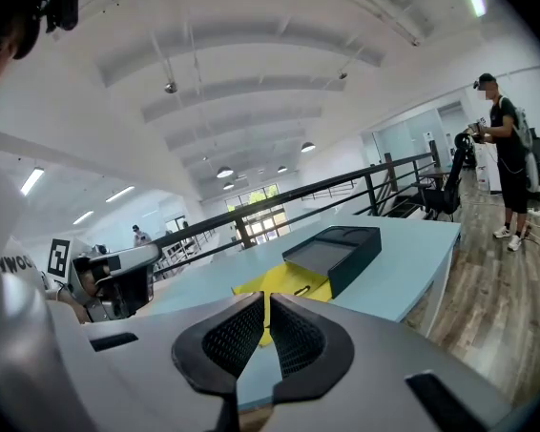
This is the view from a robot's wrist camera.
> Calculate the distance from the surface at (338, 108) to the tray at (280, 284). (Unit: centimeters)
549.7 cm
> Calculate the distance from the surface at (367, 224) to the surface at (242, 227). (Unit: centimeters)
79.4 cm
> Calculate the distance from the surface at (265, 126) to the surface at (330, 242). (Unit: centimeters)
496.4 cm
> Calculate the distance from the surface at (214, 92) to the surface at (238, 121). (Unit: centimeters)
126.1 cm
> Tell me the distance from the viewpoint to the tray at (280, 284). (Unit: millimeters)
411 mm
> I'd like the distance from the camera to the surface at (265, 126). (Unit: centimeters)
435.5 cm
